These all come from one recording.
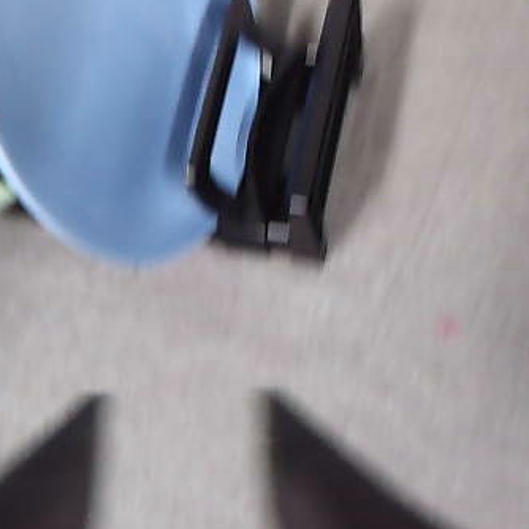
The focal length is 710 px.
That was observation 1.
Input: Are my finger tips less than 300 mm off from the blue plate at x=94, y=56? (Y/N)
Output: Y
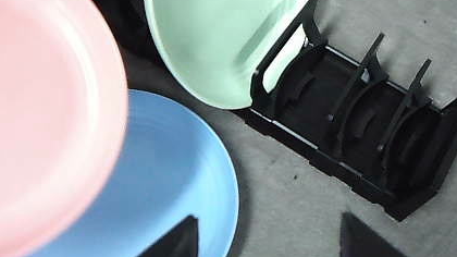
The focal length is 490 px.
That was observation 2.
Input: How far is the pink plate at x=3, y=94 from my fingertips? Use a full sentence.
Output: The distance from the fingertips to the pink plate at x=3, y=94 is 253 mm.
